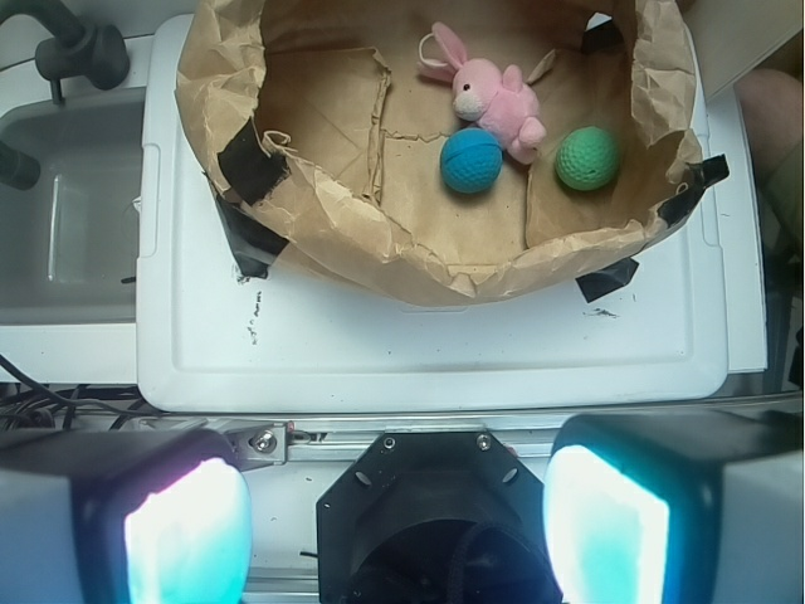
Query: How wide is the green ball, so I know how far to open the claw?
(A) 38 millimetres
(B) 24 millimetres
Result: A
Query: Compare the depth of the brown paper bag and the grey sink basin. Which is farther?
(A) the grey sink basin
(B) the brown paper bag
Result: A
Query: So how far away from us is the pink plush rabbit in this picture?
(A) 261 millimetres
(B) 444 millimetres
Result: A
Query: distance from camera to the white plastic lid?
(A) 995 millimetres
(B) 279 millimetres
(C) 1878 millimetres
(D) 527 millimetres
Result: B
